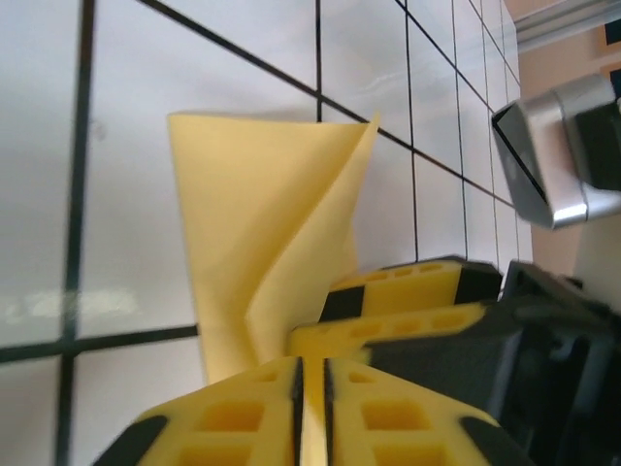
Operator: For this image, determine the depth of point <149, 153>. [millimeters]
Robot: about 112 millimeters
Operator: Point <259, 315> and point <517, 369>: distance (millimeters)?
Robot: about 77 millimeters
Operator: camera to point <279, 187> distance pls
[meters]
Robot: about 0.154 meters
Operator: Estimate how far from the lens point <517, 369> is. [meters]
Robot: about 0.099 meters
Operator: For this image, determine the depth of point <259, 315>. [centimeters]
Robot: about 12.8 centimeters
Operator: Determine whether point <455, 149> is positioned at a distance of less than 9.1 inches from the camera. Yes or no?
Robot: no
